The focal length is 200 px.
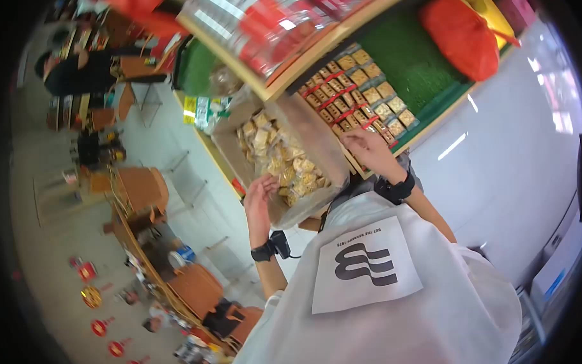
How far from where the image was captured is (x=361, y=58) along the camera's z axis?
581 mm

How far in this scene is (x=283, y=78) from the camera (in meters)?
0.30

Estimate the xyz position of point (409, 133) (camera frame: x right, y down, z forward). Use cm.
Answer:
(44.8, -18.3, 62.9)

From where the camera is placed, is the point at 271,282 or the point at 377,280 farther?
the point at 271,282

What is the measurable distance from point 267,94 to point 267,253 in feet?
1.14

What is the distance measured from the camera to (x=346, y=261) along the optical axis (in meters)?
0.28

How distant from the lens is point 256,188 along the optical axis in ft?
1.45

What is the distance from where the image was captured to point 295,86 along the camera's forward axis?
0.36 m

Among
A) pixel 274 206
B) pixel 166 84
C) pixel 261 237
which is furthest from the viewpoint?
pixel 166 84

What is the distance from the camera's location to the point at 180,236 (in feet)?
7.45

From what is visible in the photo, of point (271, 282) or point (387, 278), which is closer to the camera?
point (387, 278)

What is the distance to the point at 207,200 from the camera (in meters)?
1.95

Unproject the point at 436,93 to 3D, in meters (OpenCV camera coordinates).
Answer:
(0.581, -0.352, 0.564)

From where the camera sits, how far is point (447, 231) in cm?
31.7

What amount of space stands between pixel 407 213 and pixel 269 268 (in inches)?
13.25

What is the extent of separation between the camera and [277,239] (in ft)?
1.48

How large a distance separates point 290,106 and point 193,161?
1709 mm

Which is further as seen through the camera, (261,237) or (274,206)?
(274,206)

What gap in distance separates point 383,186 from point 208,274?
5.695 ft

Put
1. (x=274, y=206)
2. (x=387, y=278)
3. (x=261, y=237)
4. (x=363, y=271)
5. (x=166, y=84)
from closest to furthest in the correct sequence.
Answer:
(x=387, y=278) < (x=363, y=271) < (x=261, y=237) < (x=274, y=206) < (x=166, y=84)

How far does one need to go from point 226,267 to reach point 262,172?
5.987 ft

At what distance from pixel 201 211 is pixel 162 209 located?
0.48m

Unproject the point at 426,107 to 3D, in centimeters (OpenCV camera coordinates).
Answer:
(52.4, -28.8, 58.6)
